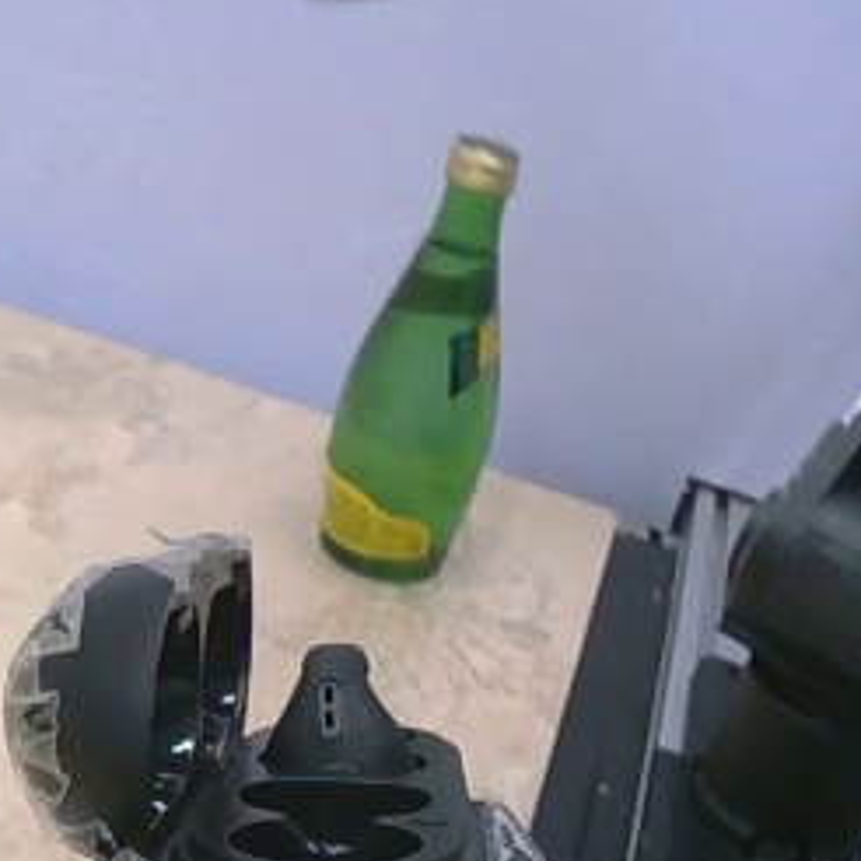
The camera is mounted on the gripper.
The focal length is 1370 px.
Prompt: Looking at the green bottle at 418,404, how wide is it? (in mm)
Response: 57 millimetres

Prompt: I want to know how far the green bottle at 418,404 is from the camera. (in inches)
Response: 22.1 inches

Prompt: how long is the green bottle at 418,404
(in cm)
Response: 18.6 centimetres

